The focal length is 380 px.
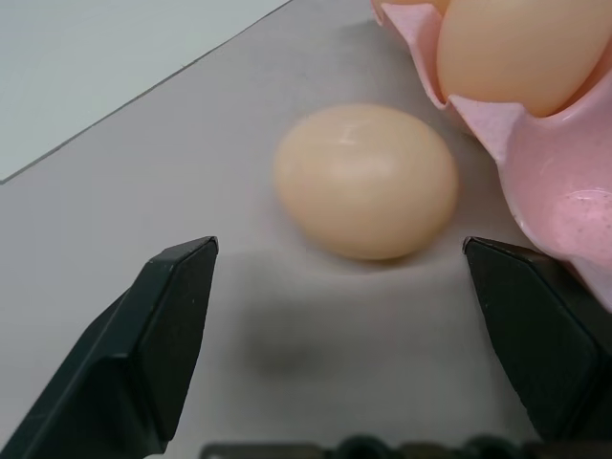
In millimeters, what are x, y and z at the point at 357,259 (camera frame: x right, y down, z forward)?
(14, 8, 102)

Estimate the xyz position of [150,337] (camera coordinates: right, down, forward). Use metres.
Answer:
(-0.025, 0.017, 0.061)

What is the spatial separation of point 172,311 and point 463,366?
67 mm

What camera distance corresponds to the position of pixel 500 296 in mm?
81

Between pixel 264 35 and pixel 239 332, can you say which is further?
pixel 264 35

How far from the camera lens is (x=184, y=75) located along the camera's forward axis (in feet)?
0.520

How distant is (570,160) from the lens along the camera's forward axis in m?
0.089

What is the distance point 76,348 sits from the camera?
0.061 m

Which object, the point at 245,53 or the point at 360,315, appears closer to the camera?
the point at 360,315

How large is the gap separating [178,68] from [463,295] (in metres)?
0.144

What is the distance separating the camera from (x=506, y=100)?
90mm

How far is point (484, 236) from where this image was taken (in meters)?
0.103

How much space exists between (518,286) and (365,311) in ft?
0.118

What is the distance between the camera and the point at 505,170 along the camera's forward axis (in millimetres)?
80

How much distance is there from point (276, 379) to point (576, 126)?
9.2 centimetres

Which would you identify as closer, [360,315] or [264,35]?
[360,315]

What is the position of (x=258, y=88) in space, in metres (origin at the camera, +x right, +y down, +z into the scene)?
(-0.018, -0.055, 0.146)

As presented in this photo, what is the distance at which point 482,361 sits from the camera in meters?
0.088

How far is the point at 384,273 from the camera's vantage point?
0.101m

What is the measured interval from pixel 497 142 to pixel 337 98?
7.0cm
